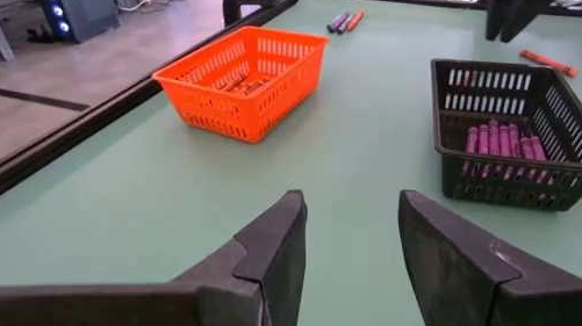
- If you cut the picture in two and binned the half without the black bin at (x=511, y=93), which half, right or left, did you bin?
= left
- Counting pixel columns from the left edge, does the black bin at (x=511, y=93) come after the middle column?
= yes
